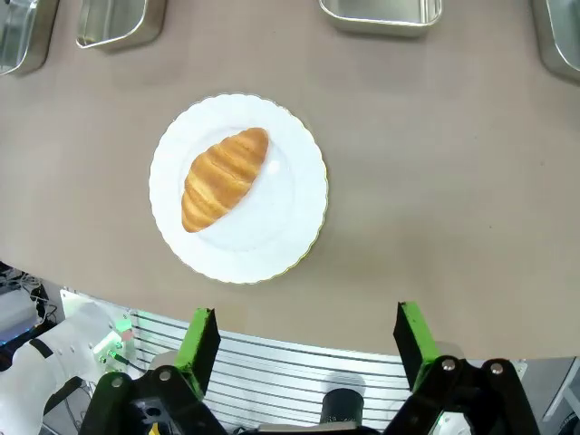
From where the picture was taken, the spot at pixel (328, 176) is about 37.1 cm away.
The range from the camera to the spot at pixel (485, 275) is 34.9 cm.
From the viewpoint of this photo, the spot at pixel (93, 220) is 45.0 cm away.
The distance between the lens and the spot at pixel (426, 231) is 35.8 cm.
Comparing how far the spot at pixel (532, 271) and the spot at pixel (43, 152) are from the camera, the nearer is the spot at pixel (532, 271).
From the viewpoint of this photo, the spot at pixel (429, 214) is 35.4 cm away.
